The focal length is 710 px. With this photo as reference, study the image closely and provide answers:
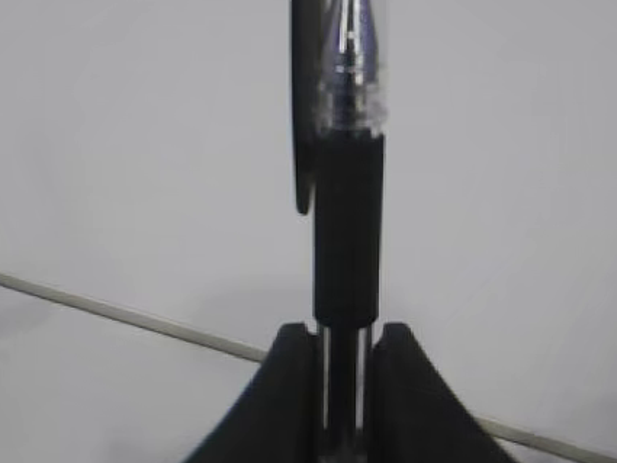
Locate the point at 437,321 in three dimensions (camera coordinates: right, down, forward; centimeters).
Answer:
(5.3, 3.7, 29.1)

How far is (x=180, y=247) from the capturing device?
0.329 meters

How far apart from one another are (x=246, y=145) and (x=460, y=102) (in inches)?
4.64

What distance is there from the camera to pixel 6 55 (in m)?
0.443

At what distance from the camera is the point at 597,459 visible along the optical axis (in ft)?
0.820

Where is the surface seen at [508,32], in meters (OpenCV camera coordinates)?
(0.120, -0.119, 0.417)

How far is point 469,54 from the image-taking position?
406mm

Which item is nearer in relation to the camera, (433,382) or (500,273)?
(433,382)

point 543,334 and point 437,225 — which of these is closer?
point 543,334

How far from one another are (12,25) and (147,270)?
23.9 cm

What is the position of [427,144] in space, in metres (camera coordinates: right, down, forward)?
(0.061, -0.045, 0.360)

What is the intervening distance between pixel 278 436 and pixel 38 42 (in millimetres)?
425

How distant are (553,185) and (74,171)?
238mm

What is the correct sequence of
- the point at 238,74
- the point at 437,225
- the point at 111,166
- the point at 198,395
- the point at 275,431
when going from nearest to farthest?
the point at 275,431 → the point at 198,395 → the point at 437,225 → the point at 111,166 → the point at 238,74

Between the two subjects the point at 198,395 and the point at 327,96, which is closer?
the point at 327,96

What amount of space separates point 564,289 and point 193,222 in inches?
6.64

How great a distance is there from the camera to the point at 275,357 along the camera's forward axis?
0.104 metres

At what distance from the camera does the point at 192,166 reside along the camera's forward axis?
14.36 inches

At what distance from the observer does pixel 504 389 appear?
0.269 meters

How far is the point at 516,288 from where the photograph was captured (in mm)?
298

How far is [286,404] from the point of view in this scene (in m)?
0.091

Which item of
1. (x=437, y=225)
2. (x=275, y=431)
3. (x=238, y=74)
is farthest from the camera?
(x=238, y=74)

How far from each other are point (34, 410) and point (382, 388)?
223mm
